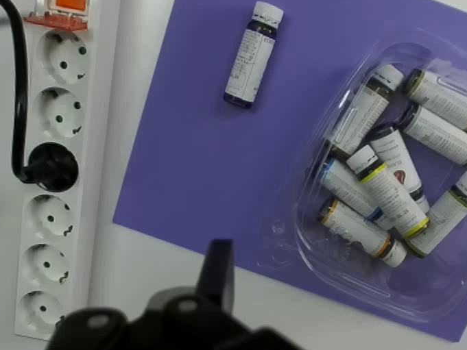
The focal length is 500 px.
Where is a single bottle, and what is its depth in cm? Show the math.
Location: (252, 57)
Opposite edges: (236, 105), (270, 4)
Size in pixels = √((270 - 236)² + (105 - 4)²) = 107 px
True size ≈ 7.8 cm
Distance = focal length × true size / size in pixels = 500 × 7.8 / 107 = 36.4 cm
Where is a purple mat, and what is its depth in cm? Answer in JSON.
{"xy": [185, 159], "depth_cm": 42.4}
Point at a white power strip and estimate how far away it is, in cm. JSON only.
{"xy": [65, 242], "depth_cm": 41.1}
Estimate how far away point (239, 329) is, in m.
0.106
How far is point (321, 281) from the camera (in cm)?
44.7
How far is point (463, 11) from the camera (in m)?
0.387
